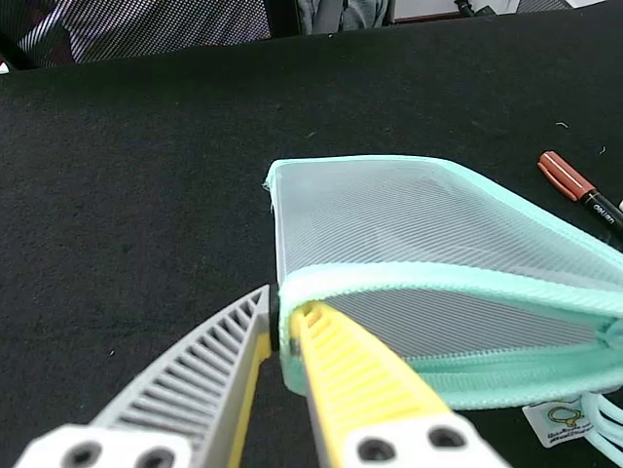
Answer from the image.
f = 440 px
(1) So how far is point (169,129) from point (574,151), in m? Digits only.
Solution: 0.305
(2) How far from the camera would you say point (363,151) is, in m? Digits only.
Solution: 0.331
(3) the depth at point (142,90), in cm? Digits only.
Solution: 39.6
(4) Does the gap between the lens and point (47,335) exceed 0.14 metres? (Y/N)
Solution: Y
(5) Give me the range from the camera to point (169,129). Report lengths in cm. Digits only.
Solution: 36.2
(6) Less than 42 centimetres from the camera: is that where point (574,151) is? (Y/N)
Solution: Y
